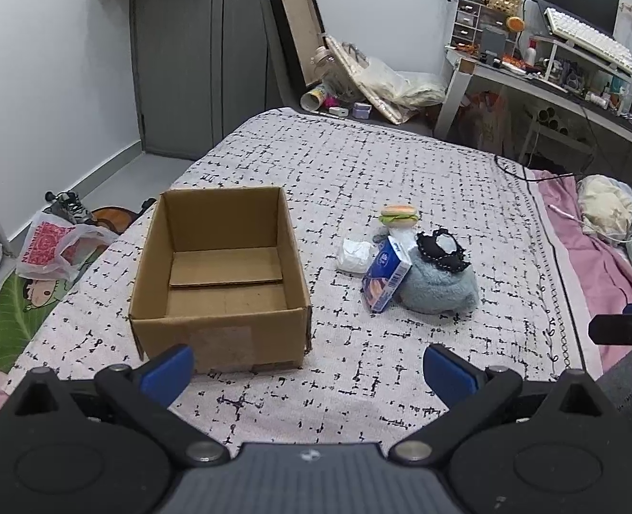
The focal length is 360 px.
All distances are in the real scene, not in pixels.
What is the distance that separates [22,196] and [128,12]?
0.959 metres

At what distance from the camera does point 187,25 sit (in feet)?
4.029

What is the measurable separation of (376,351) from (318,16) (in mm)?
1243

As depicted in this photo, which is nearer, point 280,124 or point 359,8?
point 280,124

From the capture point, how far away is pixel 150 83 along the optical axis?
4.742 feet

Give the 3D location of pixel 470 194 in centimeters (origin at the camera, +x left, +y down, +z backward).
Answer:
(-29.6, -12.1, -63.0)

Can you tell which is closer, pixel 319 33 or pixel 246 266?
pixel 246 266

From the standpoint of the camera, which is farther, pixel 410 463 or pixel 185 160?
pixel 185 160

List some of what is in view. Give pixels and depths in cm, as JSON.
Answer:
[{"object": "cardboard box", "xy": [217, 277], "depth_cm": 42.9}, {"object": "bed", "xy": [361, 172], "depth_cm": 66.2}]

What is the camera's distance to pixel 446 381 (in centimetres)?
11.1

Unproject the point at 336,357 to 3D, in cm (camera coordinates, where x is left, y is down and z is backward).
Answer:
(-2.2, 10.5, -36.2)

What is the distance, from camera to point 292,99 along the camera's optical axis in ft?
3.278

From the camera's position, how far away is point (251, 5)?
3.723 feet

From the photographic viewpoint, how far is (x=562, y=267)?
0.501 metres

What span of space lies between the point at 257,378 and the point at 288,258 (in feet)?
0.435

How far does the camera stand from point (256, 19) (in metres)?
1.169

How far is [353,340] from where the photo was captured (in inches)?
14.88

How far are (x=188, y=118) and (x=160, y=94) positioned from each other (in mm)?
197
